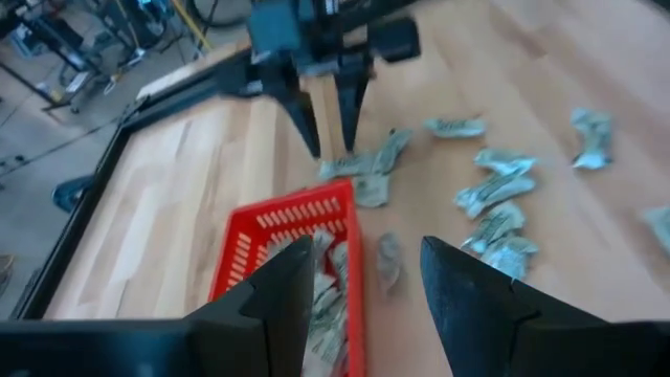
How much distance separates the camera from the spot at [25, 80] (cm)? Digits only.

351

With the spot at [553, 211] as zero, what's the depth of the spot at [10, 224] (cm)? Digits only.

232

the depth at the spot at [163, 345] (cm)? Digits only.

4

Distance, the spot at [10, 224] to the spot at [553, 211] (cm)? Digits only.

353

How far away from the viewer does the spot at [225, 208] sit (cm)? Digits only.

39

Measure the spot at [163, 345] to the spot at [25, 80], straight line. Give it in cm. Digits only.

490

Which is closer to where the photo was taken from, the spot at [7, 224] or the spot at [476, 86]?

spot at [476, 86]

